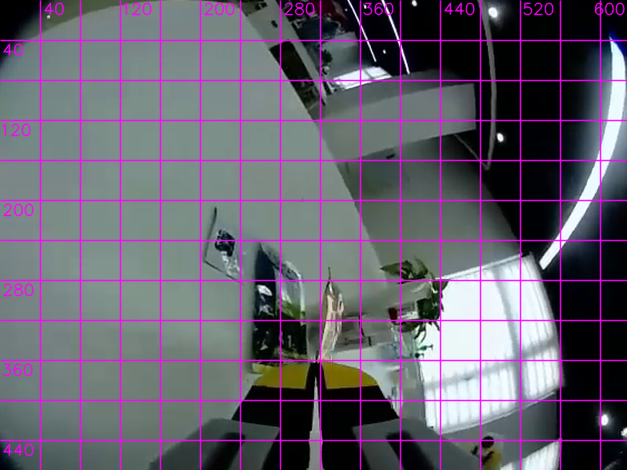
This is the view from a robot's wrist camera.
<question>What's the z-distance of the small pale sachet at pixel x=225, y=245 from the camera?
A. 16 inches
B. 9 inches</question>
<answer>B</answer>
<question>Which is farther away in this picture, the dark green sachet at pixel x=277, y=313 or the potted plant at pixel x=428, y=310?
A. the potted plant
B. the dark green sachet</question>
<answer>A</answer>
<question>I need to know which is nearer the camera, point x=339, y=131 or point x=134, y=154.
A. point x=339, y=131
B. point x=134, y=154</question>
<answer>B</answer>
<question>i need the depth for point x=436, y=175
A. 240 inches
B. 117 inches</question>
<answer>B</answer>
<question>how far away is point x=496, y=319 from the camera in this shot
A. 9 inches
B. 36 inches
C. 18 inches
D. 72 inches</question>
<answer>D</answer>
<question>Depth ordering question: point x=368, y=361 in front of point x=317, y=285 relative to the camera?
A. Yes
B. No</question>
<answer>B</answer>
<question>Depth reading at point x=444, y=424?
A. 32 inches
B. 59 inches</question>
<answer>B</answer>
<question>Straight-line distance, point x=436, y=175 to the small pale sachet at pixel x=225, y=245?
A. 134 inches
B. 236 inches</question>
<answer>A</answer>
